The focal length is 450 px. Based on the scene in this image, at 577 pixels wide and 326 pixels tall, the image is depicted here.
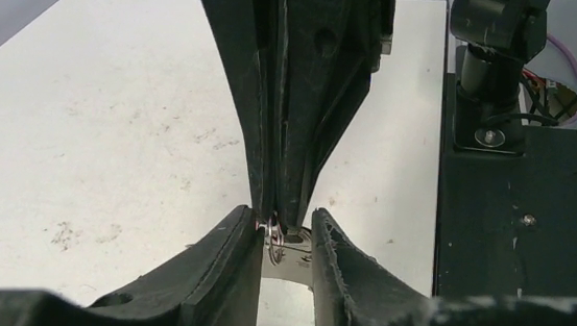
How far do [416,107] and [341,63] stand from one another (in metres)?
0.382

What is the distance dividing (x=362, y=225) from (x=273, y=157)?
0.855 ft

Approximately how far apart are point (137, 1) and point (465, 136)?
0.625m

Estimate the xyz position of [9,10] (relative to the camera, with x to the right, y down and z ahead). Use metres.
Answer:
(-0.488, -0.267, 0.794)

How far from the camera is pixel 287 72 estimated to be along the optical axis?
6.17 inches

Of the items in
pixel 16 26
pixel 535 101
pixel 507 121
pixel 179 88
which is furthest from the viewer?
pixel 16 26

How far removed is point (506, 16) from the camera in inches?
15.97

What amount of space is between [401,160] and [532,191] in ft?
0.417

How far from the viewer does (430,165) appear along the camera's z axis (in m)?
0.462

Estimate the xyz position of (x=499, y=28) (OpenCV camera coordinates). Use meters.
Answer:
(0.196, -0.125, 0.413)

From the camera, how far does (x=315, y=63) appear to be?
15.2cm

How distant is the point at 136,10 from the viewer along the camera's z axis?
782 mm

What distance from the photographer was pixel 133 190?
1.575 feet

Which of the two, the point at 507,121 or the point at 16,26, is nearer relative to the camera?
the point at 507,121

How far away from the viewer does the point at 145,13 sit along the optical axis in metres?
0.774

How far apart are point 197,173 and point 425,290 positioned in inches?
10.22

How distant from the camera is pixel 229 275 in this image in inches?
3.67

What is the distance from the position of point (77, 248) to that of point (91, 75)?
31.0cm

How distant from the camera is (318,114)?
162 millimetres

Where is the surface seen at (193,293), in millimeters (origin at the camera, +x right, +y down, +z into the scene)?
(-16, 22, 78)

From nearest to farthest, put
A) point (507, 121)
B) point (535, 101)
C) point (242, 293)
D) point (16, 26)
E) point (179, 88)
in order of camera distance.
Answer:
point (242, 293), point (507, 121), point (535, 101), point (179, 88), point (16, 26)

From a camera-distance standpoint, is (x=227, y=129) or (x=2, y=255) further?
(x=227, y=129)
